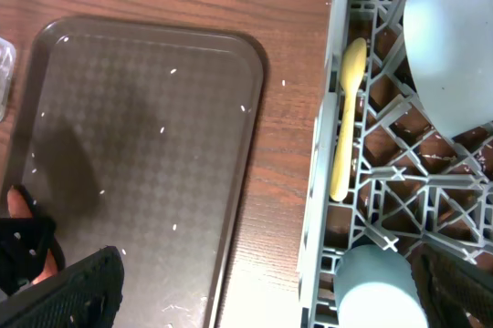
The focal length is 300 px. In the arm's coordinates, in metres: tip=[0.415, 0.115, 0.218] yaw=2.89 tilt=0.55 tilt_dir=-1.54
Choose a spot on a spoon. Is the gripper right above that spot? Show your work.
Spoon: at (355, 53)
Where the gripper would land: (298, 215)
Error right in the image ≈ 0.057 m
Error up in the image ≈ 0.157 m
Image right, in the arm's axes = (cos(yaw), sin(yaw)) = (cos(2.89), sin(2.89)) = (-0.969, 0.249)
Image up, in the arm's axes = (-sin(yaw), cos(yaw)) = (-0.249, -0.969)
Move = error right · image right + error up · image up = 0.057 · (-0.969, 0.249) + 0.157 · (-0.249, -0.969) = (-0.094, -0.138) m
New position = tip + move = (0.415, 0.115) + (-0.094, -0.138) = (0.321, -0.023) m
Length of the move = √((-0.094)² + (-0.138)²) = 0.167 m
Lined up (within 0.02 m)? 0.167 ≥ 0.02, so no
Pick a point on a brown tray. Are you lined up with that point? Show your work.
Brown tray: at (134, 128)
Where the gripper would land: (298, 215)
Error right in the image ≈ -0.193 m
Error up in the image ≈ 0.099 m
Image right, in the arm's axes = (cos(yaw), sin(yaw)) = (cos(2.89), sin(2.89)) = (-0.969, 0.249)
Image up, in the arm's axes = (-sin(yaw), cos(yaw)) = (-0.249, -0.969)
Move = error right · image right + error up · image up = -0.193 · (-0.969, 0.249) + 0.099 · (-0.249, -0.969) = (0.162, -0.144) m
New position = tip + move = (0.415, 0.115) + (0.162, -0.144) = (0.577, -0.029) m
Length of the move = √(0.162² + (-0.144)²) = 0.217 m
Lined up (within 0.02 m)? 0.217 ≥ 0.02, so no
